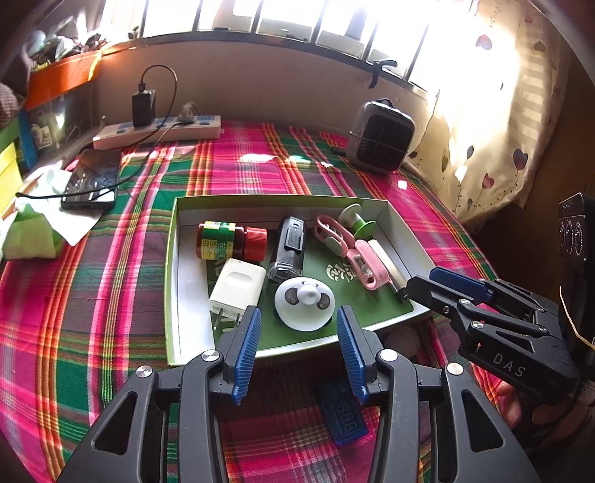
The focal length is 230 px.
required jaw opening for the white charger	32 mm
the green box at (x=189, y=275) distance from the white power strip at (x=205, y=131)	292 mm
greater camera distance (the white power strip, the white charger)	the white power strip
